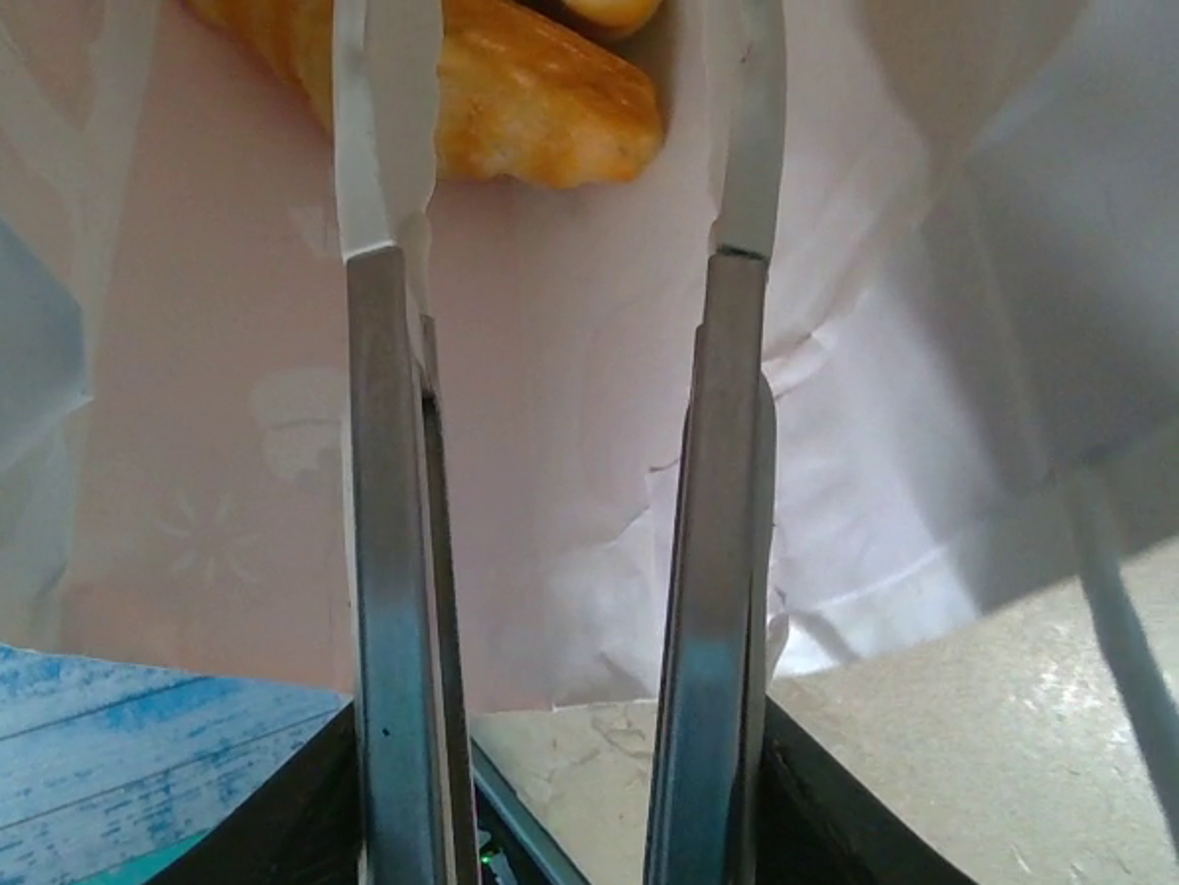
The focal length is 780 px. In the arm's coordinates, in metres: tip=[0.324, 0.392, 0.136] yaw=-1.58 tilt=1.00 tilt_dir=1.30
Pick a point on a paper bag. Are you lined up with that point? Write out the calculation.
Paper bag: pixel (970, 324)
Going straight down, the gripper lands at: (1062, 534)
Error right in the picture: about -0.023 m
Error up in the picture: about 0.042 m
Picture right, in the arm's axes = (cos(yaw), sin(yaw)) = (cos(-1.58), sin(-1.58)) = (-0.009, -1.000)
Picture up, in the arm's axes = (-sin(yaw), cos(yaw)) = (1.000, -0.009)
Move = error right * picture right + error up * picture up = -0.023 * (-0.009, -1.000) + 0.042 * (1.000, -0.009) = (0.042, 0.023) m
Goal = tip + move = (0.324, 0.392) + (0.042, 0.023) = (0.366, 0.415) m
Distance to move = sqrt(0.042^2 + 0.023^2) = 0.048 m
Lined up (within 0.02 m)? 0.048 >= 0.02, so no
